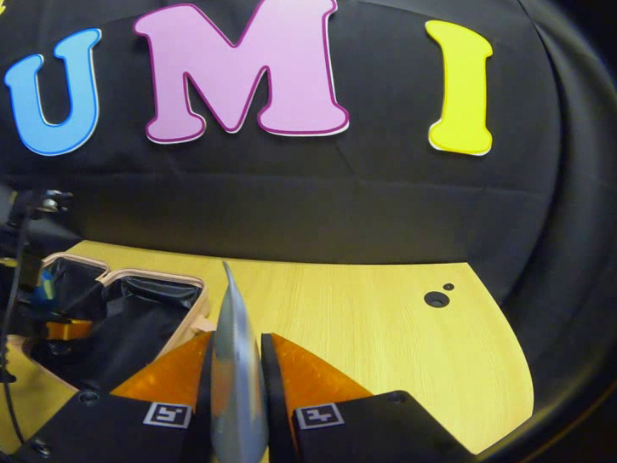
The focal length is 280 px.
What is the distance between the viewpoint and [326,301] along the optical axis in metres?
0.516

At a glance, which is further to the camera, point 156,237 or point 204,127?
point 156,237

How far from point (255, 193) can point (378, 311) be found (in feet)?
1.132

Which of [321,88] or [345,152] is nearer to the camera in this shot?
[321,88]

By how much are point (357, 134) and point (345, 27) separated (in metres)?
0.216

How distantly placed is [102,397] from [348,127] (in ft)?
1.573

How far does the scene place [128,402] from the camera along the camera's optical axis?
5.5 centimetres

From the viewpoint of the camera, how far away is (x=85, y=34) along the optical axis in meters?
0.252

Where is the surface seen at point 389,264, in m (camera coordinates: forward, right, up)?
(0.628, 0.195, -0.088)

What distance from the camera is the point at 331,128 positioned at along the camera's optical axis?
43.1cm

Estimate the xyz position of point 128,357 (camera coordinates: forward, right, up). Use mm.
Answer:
(319, -265, -236)

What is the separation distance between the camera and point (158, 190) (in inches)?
19.38

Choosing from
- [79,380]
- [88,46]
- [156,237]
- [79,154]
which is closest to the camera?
[79,380]

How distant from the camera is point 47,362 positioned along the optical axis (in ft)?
0.787

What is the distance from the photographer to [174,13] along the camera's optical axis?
27.7 cm

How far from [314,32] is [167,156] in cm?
37.1

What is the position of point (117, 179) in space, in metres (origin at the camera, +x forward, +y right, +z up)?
(0.466, -0.399, 0.126)

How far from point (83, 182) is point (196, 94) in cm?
37.7

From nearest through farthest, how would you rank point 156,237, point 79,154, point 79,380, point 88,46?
point 79,380 < point 88,46 < point 79,154 < point 156,237

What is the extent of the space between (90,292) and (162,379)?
0.451 m

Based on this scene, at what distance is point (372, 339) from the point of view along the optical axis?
0.424m

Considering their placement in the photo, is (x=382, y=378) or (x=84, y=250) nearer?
(x=382, y=378)

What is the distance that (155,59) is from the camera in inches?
12.73
